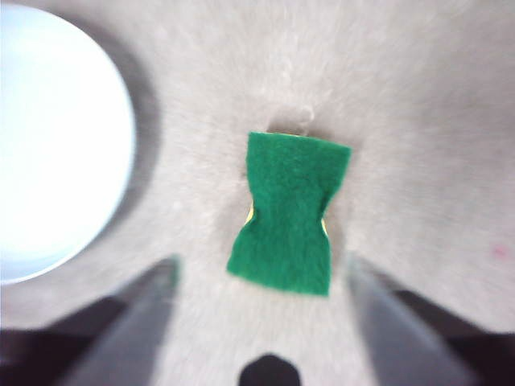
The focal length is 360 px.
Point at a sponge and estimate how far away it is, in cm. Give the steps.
Pixel: (261, 269)
Edges: (276, 289), (300, 136)
Span in pixels = √((300 − 276)² + (289 − 136)²) = 155 px
Actual span ≈ 9.7 cm
Depth = focal length × actual span / span in pixels = 360 × 9.7 / 155 = 22.5 cm
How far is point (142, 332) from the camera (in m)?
0.10
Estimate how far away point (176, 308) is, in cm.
26.3
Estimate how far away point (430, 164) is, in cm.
25.3
